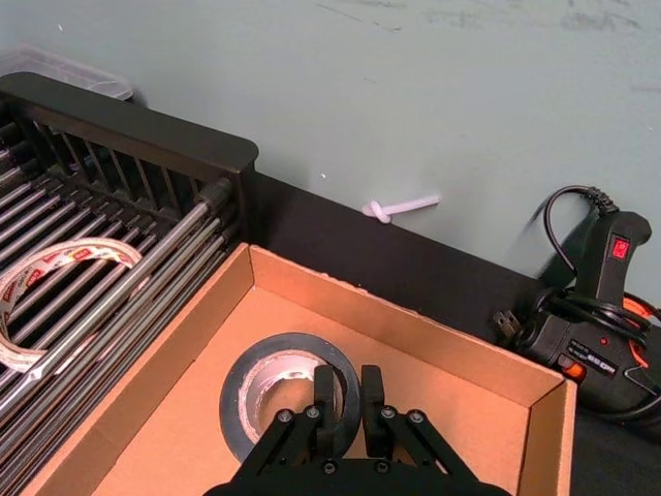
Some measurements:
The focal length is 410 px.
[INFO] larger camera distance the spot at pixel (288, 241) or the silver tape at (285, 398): The spot at pixel (288, 241)
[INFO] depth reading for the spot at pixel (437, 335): 230 mm
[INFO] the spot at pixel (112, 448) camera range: 200 mm
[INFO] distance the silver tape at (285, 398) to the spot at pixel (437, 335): 94 mm
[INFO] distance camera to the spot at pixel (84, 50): 398 mm
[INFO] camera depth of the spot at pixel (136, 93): 401 mm
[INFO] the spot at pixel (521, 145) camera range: 250 mm
